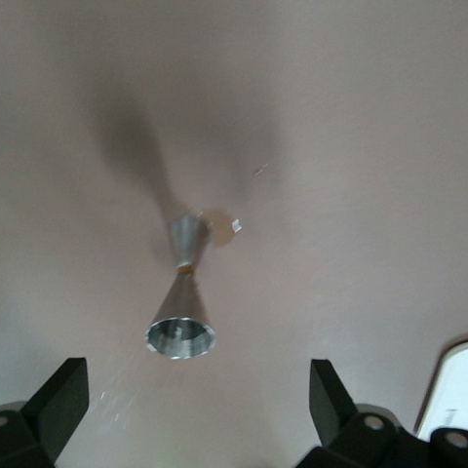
Using the gripper's own axes, the move from the fingertips to the jigger located at [182, 307] is 0.7 inches to the left, 0.3 inches up and 3.6 inches forward.
